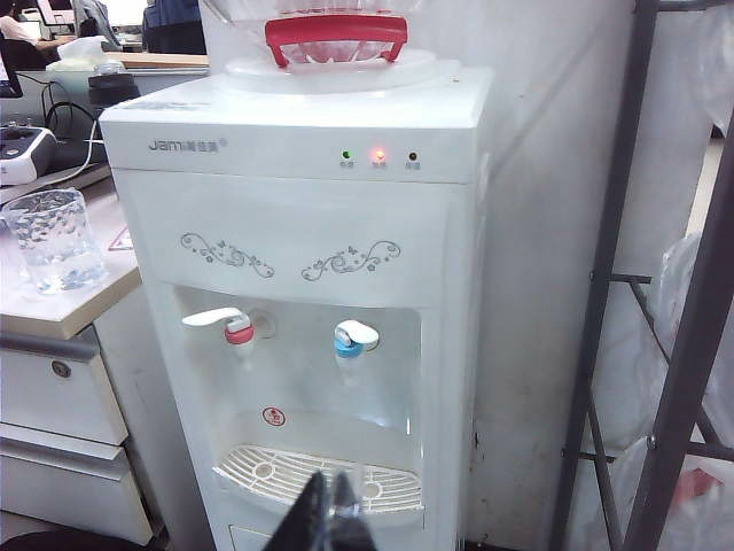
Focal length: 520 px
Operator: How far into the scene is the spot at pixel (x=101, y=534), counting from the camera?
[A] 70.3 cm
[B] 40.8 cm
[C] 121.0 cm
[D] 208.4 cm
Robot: A
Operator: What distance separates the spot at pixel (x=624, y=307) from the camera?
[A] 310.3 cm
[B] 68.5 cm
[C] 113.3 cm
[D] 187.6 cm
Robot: B
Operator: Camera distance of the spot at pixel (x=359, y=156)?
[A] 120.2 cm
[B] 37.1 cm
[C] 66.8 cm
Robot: B
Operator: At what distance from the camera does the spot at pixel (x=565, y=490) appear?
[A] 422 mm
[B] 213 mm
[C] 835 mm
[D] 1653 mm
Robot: C
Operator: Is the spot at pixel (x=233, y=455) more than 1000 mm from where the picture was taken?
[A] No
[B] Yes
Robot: A
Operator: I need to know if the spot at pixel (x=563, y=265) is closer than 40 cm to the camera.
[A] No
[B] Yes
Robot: A
